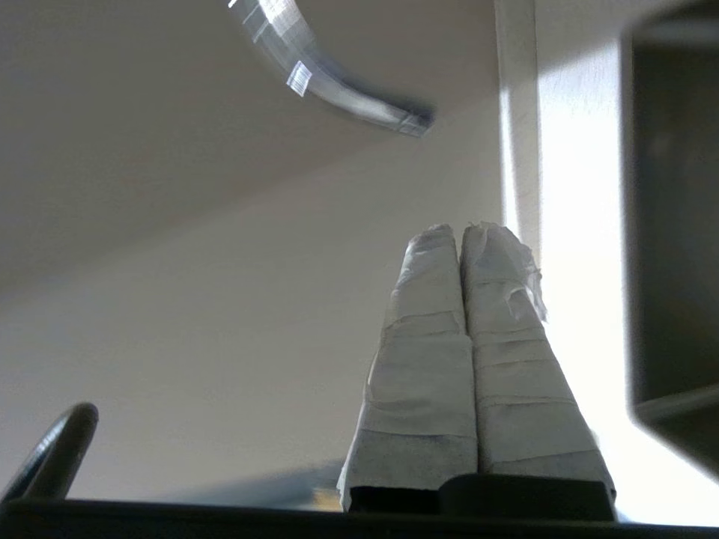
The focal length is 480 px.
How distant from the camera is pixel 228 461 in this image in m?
0.660

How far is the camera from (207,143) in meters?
0.572

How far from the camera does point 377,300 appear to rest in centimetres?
63.8

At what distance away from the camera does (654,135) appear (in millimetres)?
445

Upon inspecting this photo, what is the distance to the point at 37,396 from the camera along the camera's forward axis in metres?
0.602

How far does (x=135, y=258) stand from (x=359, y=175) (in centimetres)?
27.9

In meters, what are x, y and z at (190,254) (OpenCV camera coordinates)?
(-0.198, -0.017, 0.594)

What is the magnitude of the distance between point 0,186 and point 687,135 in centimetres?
71.7

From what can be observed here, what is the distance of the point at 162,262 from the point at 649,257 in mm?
541

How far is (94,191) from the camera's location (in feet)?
1.856

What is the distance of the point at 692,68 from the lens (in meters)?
0.438

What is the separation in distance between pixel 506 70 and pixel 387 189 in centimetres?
20.9

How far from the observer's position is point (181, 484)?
2.159ft

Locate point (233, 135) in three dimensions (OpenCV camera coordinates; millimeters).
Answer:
(-144, -154, 574)

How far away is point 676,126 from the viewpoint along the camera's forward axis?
1.461ft

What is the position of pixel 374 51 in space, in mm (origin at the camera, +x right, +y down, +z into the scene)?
(19, -260, 575)

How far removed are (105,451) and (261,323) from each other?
252 millimetres

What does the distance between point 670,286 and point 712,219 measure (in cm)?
8.1
